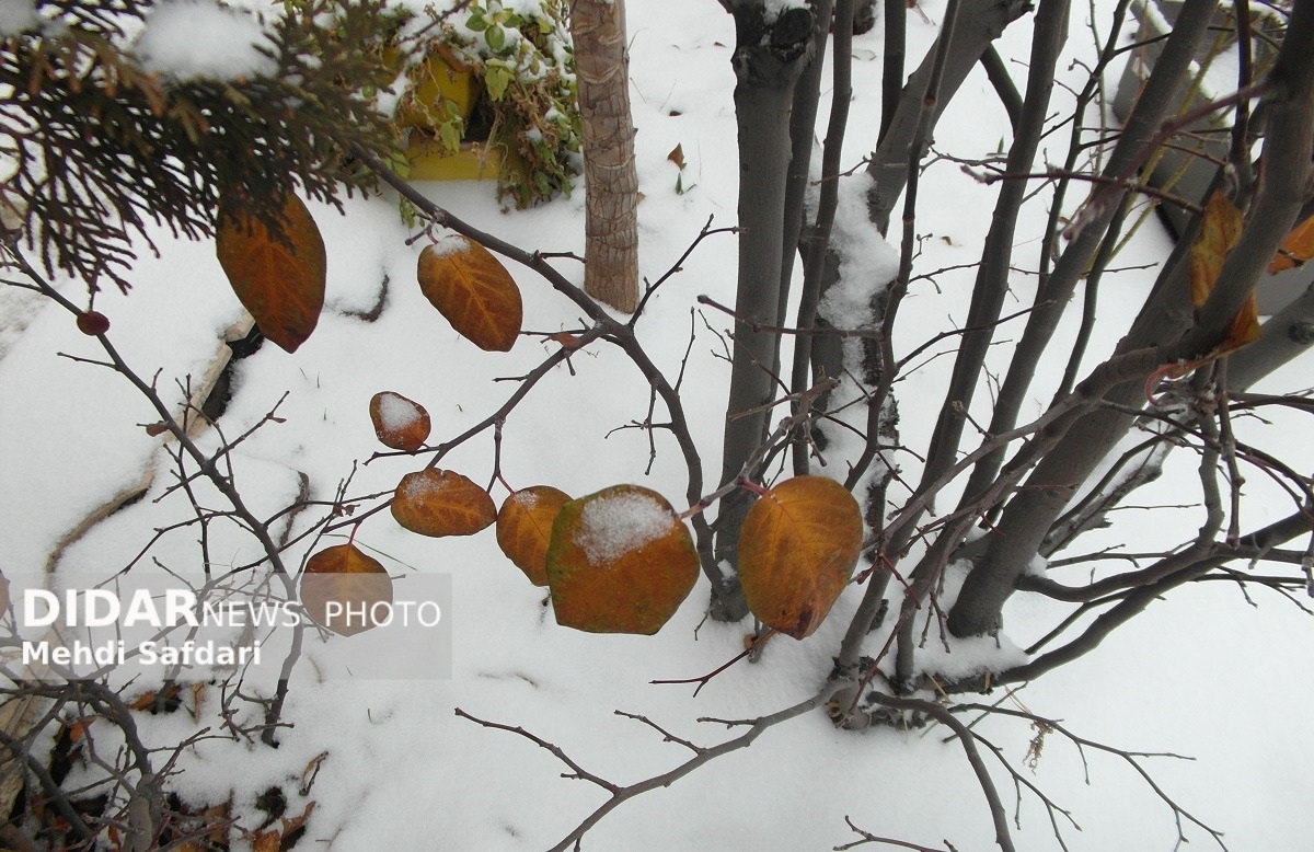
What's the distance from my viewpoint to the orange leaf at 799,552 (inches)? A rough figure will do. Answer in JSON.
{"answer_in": 15}
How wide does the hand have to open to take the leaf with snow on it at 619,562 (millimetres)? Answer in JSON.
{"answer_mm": 67}
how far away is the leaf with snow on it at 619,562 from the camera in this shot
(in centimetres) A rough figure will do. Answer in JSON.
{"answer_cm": 38}
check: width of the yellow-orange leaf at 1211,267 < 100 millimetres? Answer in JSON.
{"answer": true}
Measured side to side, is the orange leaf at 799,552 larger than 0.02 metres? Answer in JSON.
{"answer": true}
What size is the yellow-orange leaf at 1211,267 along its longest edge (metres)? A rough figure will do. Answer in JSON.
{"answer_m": 0.07}
